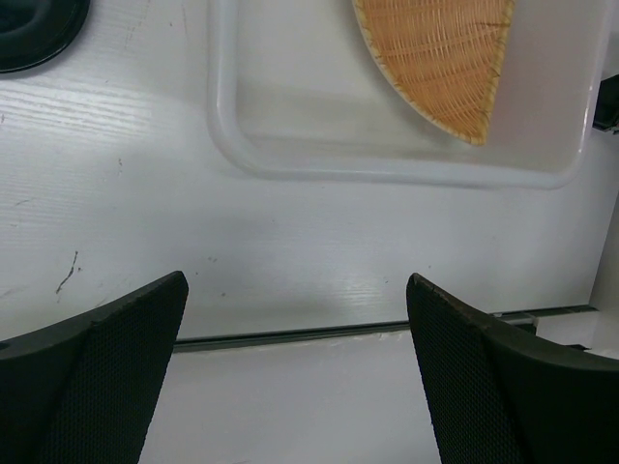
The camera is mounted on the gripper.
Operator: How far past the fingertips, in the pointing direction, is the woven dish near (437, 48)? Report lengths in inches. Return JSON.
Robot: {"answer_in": 13.5}
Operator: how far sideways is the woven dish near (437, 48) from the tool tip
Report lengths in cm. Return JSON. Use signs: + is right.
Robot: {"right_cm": 14.4}
